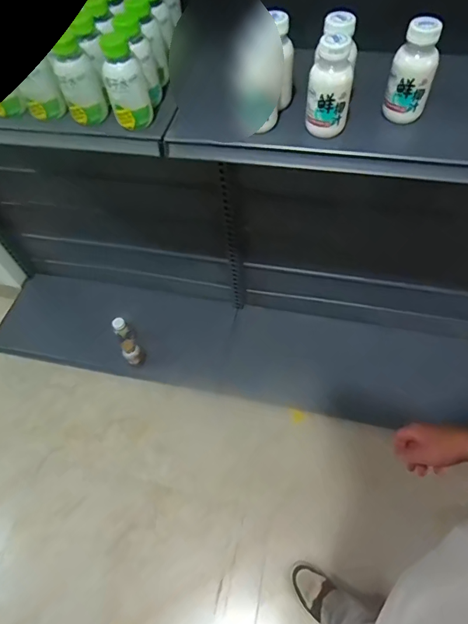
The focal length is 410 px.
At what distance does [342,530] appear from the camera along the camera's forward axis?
1233 mm

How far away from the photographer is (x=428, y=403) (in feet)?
5.104

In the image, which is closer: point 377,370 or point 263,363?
point 377,370

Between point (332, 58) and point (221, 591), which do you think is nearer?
point (332, 58)

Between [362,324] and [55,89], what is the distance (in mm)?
1273

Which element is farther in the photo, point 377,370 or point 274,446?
point 377,370

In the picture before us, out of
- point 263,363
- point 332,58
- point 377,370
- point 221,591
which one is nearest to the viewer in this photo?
point 332,58

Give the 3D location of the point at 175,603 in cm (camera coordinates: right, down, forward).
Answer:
(-16.9, 84.1, 118.4)

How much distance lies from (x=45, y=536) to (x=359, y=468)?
3.443 feet

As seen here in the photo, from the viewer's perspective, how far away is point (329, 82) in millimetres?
553

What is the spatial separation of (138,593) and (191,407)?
558mm

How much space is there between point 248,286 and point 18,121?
929 millimetres

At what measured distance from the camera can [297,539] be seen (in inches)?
49.76

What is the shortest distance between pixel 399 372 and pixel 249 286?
0.670 metres

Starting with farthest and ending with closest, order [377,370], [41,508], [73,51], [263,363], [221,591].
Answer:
[263,363] > [377,370] > [41,508] > [221,591] > [73,51]

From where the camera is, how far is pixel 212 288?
163.7cm

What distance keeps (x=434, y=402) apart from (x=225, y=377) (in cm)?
84.6

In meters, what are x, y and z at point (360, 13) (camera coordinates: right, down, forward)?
(0.252, -0.593, 0.817)

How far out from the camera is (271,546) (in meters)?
1.271

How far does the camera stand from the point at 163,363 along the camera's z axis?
183.5 cm

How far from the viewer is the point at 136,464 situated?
1382 mm

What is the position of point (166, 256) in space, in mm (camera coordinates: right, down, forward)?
(-257, -213, 1571)

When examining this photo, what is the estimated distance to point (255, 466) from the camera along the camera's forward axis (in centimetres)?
136.5
